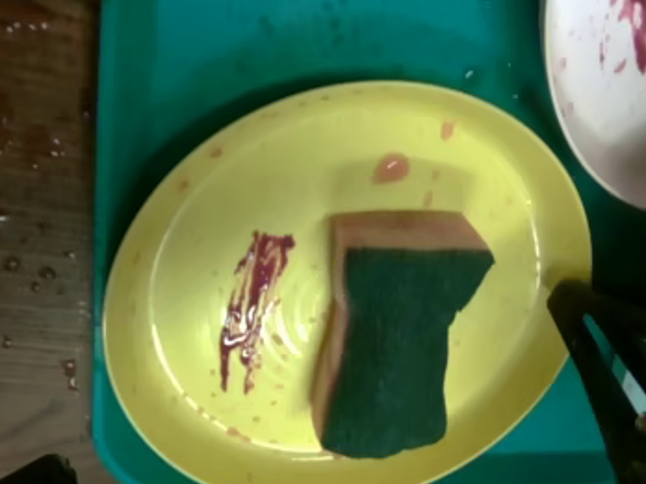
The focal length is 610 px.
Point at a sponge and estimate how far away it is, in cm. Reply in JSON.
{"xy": [411, 256], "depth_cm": 20.5}
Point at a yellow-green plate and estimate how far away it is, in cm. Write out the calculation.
Position in the image: (279, 171)
Edge pixels: (140, 432), (554, 156)
Size in pixels = sqrt((554 - 140)^2 + (432 - 156)^2) = 498 px
Physical size ≈ 18.2 cm
Depth = focal length * physical size / size in pixels = 610 * 18.2 / 498 = 22.3 cm
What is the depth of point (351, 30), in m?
0.193
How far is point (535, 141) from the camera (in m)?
0.205
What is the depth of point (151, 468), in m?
0.248
